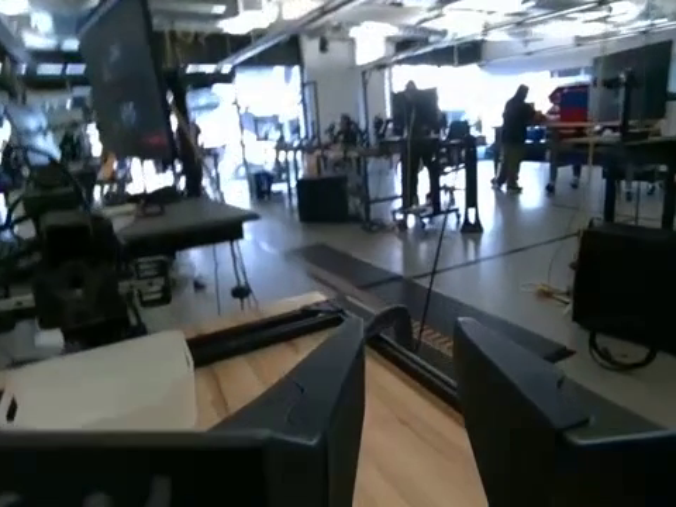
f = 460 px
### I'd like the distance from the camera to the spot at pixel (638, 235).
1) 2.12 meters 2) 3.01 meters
1)

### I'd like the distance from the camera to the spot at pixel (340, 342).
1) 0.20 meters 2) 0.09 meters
2)

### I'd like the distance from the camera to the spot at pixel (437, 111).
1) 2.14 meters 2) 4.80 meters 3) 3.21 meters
2)

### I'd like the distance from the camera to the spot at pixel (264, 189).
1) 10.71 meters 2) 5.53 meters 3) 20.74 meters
2)

